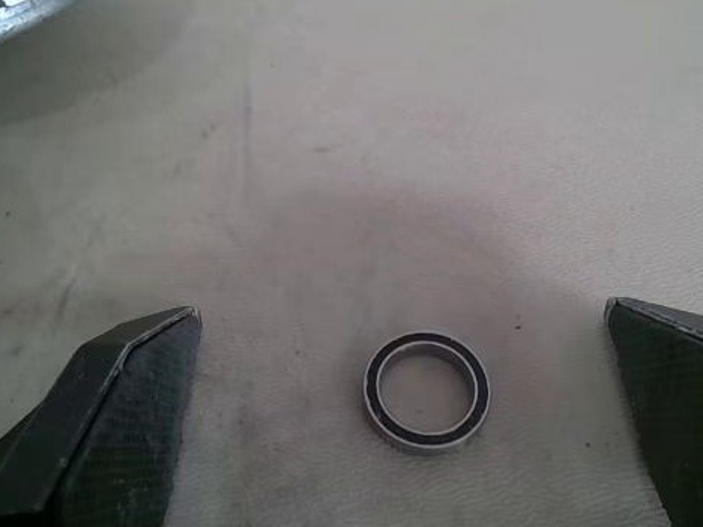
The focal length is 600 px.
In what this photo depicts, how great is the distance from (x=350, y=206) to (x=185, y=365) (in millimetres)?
48

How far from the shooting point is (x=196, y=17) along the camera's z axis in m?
0.160

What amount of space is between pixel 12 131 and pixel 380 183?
0.085m

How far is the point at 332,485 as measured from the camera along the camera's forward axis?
0.088m

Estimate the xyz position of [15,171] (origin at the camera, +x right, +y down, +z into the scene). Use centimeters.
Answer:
(-7.2, -2.0, 12.7)

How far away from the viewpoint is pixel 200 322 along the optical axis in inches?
3.92

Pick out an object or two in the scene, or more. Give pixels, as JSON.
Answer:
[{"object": "small ring", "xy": [427, 389]}]

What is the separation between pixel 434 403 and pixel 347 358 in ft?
0.054

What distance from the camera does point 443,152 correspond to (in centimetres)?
12.9

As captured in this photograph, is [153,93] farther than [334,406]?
Yes

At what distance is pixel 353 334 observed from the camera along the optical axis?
0.339 feet

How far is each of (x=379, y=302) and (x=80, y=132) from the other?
3.17 inches

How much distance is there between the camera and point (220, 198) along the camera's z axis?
122 millimetres

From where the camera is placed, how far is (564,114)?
0.136m

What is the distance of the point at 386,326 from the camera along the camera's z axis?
104mm

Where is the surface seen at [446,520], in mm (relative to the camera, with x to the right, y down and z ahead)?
(14, 37, 85)

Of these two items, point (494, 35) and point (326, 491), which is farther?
point (494, 35)
